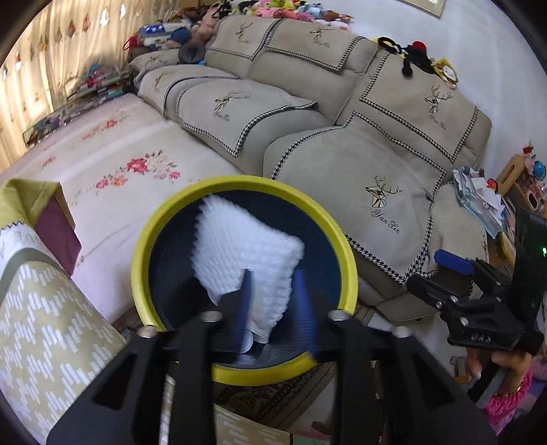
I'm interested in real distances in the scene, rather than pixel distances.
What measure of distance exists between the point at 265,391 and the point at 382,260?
0.645 m

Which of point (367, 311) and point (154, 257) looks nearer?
point (154, 257)

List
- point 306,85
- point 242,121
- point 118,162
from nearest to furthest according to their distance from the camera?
point 242,121
point 118,162
point 306,85

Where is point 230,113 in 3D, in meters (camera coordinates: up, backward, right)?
(0.493, -0.819, -0.179)

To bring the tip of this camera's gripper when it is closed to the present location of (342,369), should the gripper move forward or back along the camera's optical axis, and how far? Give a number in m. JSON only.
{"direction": "back", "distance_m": 0.079}

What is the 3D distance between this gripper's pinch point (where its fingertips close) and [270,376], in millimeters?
88

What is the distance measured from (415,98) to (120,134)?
5.788 feet

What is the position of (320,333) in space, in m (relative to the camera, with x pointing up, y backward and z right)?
(-0.042, -0.074, 0.019)

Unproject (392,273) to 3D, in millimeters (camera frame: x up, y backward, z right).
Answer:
(-157, -601, 397)

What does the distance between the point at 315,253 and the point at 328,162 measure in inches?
20.40

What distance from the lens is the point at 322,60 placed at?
0.926 meters

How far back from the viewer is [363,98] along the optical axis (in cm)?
90.3

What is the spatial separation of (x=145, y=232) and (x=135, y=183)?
33.07 inches

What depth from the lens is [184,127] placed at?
1.087 metres

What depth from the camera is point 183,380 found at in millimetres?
46

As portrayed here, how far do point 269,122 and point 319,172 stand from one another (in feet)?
1.021

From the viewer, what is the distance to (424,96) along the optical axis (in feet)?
2.289

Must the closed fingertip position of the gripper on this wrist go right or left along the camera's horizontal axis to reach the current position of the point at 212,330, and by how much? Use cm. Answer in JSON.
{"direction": "left", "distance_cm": 2.3}

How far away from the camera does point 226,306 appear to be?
8.9 centimetres

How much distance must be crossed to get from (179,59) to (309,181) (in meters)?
1.670

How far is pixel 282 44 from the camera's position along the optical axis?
39.86 inches

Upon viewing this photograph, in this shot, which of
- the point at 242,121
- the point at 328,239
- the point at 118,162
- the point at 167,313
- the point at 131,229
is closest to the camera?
the point at 167,313

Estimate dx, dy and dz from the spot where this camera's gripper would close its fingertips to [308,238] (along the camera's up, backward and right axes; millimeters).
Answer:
(18, -146, 49)

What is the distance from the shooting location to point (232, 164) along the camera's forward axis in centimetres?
100.2

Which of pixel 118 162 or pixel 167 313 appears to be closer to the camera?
pixel 167 313

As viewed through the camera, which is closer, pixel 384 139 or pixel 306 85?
pixel 384 139

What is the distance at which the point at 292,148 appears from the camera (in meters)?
0.726
